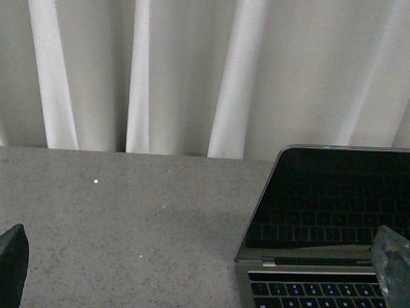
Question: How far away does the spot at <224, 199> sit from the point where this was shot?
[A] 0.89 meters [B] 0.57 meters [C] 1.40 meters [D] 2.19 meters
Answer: [B] 0.57 meters

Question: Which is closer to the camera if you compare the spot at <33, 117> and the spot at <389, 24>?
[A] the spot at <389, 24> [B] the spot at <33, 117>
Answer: [A] the spot at <389, 24>

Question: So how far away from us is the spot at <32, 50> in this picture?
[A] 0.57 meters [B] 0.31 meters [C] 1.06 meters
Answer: [A] 0.57 meters

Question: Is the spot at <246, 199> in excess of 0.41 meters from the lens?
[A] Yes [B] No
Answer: [A] Yes

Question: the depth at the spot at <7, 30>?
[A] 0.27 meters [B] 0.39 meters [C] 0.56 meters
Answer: [C] 0.56 meters

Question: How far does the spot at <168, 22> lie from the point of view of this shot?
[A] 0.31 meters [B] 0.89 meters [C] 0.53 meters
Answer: [C] 0.53 meters

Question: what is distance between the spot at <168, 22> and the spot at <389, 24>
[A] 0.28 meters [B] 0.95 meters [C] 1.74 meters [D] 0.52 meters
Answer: [A] 0.28 meters

